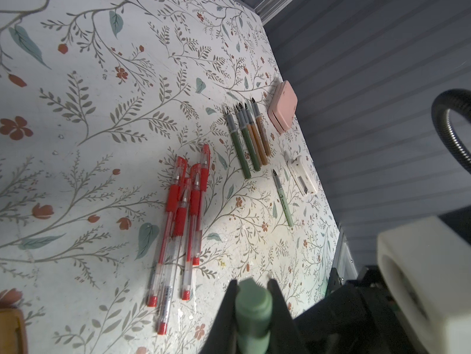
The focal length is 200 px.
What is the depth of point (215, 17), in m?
0.396
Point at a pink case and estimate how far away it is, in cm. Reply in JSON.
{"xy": [284, 101], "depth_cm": 49.7}
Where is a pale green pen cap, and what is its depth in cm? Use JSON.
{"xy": [254, 301], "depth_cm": 7.2}
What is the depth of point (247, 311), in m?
0.071
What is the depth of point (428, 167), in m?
0.561
